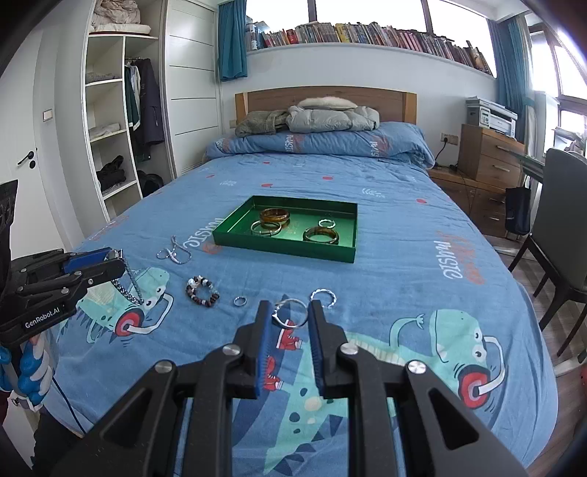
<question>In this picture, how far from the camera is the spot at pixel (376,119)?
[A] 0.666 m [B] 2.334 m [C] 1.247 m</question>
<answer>[C] 1.247 m</answer>
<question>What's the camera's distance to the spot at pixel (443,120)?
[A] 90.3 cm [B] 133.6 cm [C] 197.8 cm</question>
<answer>[B] 133.6 cm</answer>
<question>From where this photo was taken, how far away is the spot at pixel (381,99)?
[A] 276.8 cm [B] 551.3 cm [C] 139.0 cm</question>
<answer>[C] 139.0 cm</answer>
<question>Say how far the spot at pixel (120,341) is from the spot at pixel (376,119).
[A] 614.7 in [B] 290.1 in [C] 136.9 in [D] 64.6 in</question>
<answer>[D] 64.6 in</answer>
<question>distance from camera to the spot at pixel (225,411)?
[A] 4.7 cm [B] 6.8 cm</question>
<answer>[A] 4.7 cm</answer>
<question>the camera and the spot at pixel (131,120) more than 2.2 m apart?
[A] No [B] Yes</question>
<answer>[A] No</answer>
